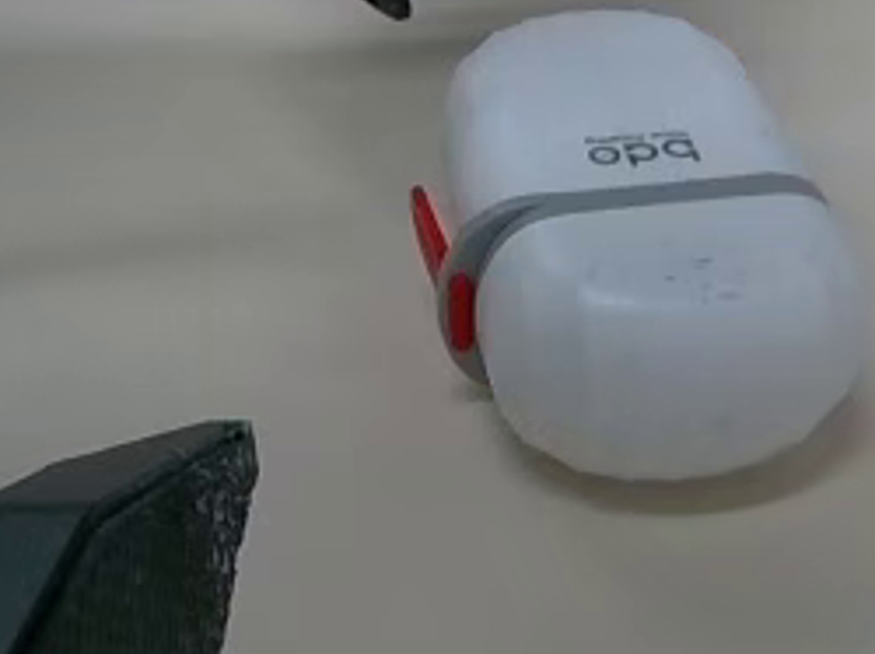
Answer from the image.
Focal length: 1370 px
1. Quick check: width of the case seen at (642, 239)?
Approximately 6.9 centimeters
